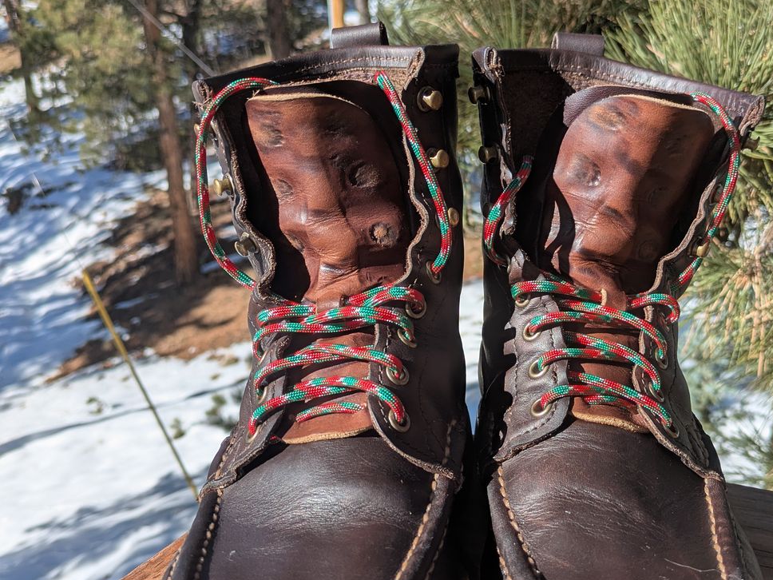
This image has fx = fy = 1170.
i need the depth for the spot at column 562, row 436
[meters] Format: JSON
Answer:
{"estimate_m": 0.473}
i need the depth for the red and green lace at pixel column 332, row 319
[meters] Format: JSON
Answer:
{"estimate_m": 0.493}
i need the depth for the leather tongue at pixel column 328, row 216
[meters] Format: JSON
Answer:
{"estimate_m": 0.499}
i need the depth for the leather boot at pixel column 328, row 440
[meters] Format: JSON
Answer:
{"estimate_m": 0.465}
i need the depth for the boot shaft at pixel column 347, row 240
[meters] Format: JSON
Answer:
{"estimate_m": 0.503}
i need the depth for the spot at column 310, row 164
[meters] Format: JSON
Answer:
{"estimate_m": 0.489}
